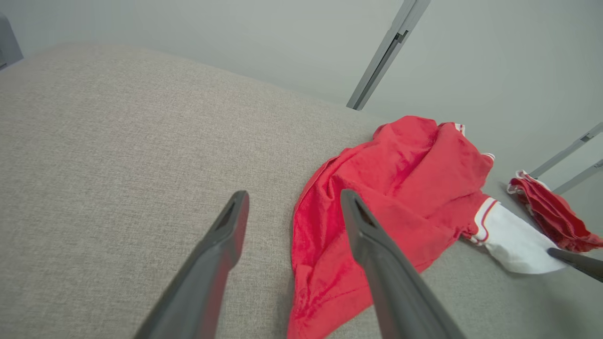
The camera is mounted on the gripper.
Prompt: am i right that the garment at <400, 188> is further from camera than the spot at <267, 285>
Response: yep

